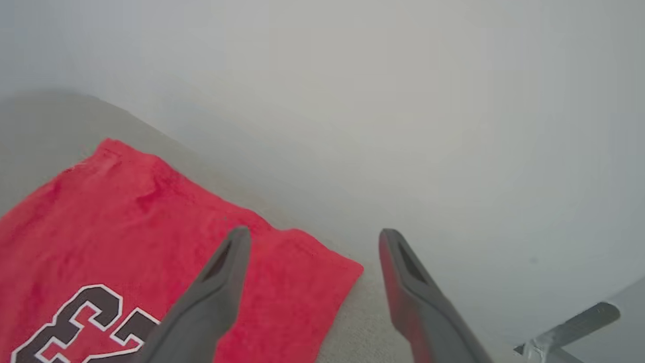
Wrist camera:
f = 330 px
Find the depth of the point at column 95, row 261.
29.6 cm
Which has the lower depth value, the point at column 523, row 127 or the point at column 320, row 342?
the point at column 320, row 342
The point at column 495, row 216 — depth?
43.2 cm
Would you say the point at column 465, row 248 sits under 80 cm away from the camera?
yes
